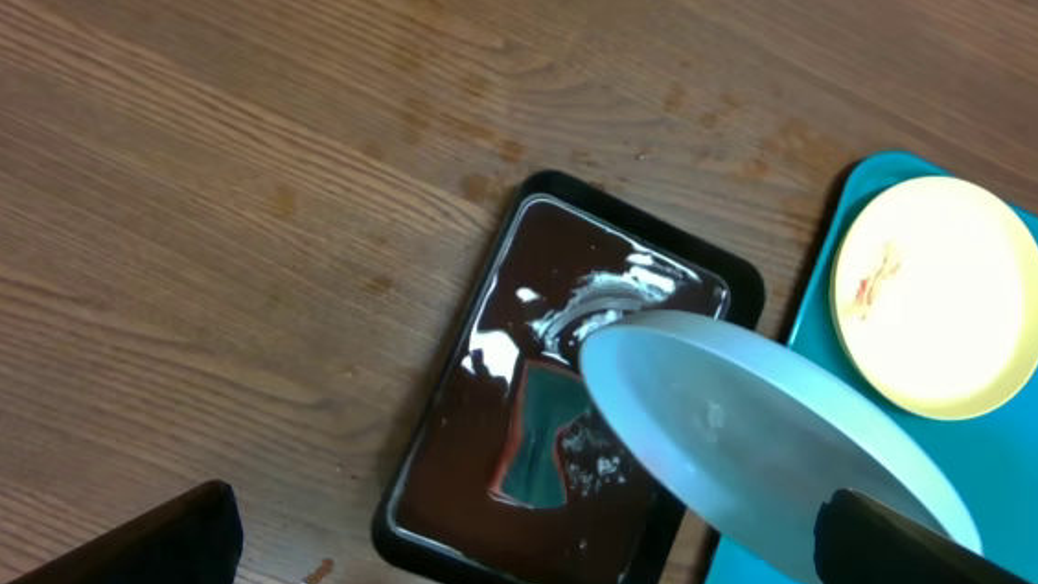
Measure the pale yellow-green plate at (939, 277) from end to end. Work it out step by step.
True span: about 18.6 cm
Endpoints: (859, 215), (1026, 382)
Span in pixels = sqrt((1026 - 859)^2 + (382 - 215)^2) = 236 px
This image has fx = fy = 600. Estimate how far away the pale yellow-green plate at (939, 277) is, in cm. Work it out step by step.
Distance = focal length * true span / span in pixels = 600 * 18.6 / 236 = 47.3 cm
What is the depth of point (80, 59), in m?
0.39
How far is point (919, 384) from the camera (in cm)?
46.4
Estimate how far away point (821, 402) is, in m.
0.19
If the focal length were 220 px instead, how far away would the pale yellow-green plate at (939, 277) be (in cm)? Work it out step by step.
Distance = focal length * true span / span in pixels = 220 * 18.6 / 236 = 17.3 cm
